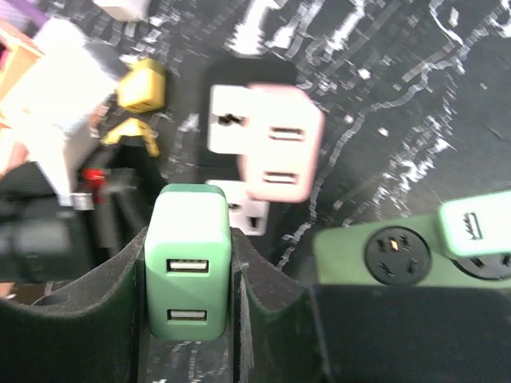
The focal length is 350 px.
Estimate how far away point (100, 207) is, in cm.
17.3
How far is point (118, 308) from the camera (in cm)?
8.3
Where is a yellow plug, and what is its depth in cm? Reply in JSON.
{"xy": [142, 85], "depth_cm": 34.8}
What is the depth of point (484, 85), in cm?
22.5
